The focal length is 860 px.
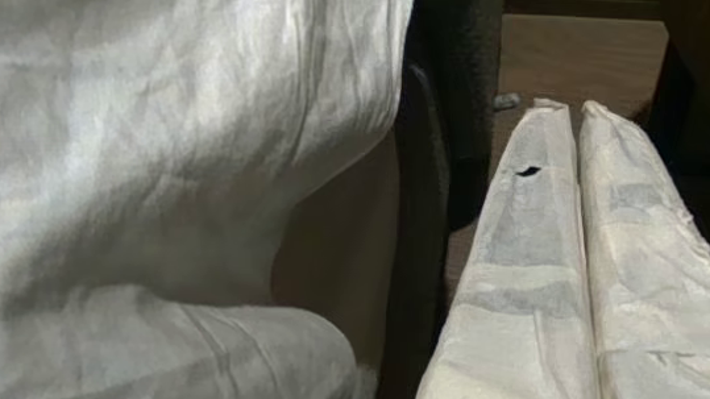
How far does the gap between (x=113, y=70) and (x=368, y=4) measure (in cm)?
8.7

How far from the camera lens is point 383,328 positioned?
0.43 metres

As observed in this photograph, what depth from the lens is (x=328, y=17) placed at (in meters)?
0.24

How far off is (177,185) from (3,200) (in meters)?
0.04

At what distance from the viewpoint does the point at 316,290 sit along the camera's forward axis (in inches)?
13.13

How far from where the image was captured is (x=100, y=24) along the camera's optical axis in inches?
7.71

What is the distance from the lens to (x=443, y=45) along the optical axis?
22.20 inches

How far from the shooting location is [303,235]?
1.013 feet

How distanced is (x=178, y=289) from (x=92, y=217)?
0.04 metres

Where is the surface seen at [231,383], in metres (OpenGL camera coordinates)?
(-0.029, -0.045, -0.218)

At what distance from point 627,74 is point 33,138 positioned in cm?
81.4

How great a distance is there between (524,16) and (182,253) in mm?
800

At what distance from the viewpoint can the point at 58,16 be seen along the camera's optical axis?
0.616ft

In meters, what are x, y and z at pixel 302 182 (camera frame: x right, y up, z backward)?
(-0.013, 0.005, -0.244)

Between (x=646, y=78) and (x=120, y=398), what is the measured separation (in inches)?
31.83

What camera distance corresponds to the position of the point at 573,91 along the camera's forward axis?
0.90 metres

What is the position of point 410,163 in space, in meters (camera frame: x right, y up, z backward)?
(0.036, 0.022, -0.522)

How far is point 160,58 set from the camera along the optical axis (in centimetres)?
20.5
